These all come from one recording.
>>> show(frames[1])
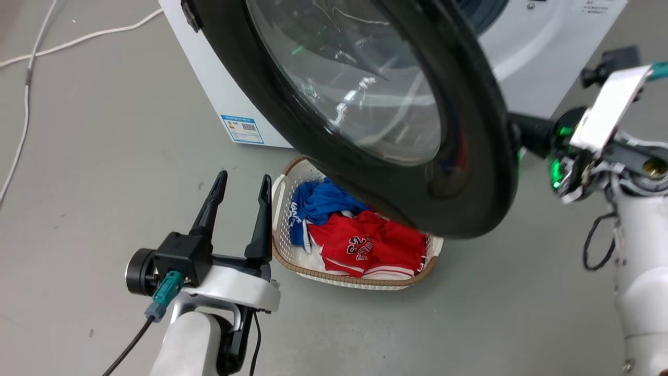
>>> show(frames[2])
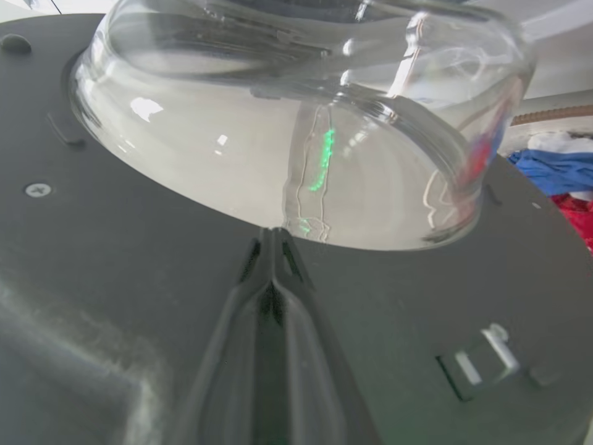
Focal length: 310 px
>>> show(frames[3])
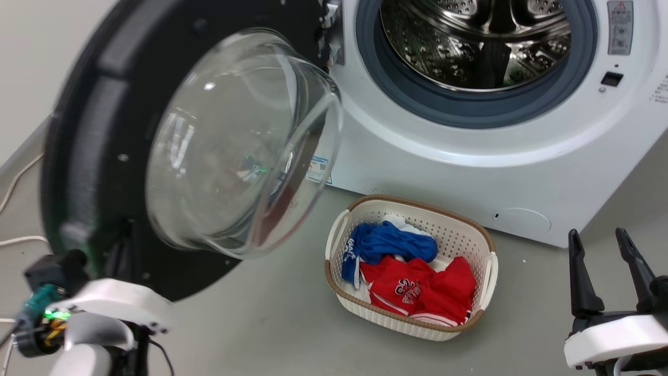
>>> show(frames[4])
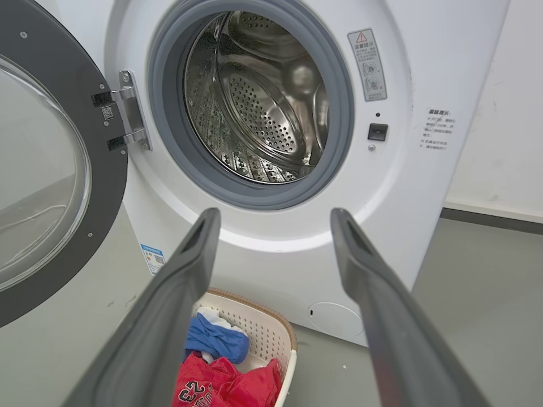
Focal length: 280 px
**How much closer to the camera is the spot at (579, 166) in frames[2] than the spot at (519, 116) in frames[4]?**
0.346 m.

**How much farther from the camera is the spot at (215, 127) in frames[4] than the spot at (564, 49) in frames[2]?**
0.427 m.

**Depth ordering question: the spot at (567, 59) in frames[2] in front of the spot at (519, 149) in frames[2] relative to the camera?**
Yes.

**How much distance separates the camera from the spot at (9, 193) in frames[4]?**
Approx. 0.373 m.

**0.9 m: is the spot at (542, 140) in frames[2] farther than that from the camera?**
No.

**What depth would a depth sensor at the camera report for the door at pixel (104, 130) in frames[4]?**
Approx. 0.449 m.

